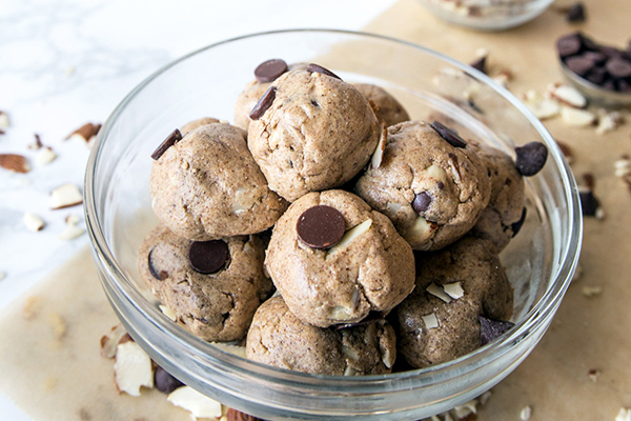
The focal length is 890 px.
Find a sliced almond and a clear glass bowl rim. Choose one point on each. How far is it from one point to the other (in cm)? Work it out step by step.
Sliced almond: at (195, 402), depth ≈ 27.1 cm
Clear glass bowl rim: at (345, 382), depth ≈ 21.3 cm
Gap across the image ≈ 4.7 cm
Depth gap = 27.1 - 21.3 = 5.8 cm
Total distance = √(gap across the image² + depth gap²) = √(4.7² + 5.8²) = 7.5 cm
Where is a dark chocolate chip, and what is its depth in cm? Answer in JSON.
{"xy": [363, 321], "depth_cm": 22.6}
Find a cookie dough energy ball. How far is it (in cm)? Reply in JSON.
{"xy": [319, 344], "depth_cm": 22.9}
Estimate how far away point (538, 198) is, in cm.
29.3
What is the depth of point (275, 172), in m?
0.233
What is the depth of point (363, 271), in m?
0.221
